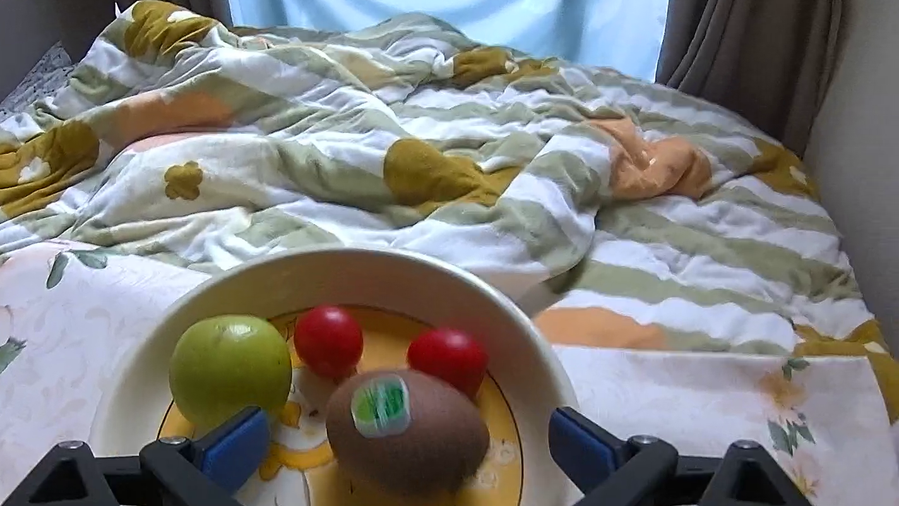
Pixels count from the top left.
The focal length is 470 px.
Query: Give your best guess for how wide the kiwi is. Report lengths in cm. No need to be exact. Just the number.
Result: 6
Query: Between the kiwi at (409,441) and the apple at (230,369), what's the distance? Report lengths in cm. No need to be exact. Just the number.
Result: 7
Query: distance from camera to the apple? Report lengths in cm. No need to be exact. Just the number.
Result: 17
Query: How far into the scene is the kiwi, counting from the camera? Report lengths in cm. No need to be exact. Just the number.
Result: 15
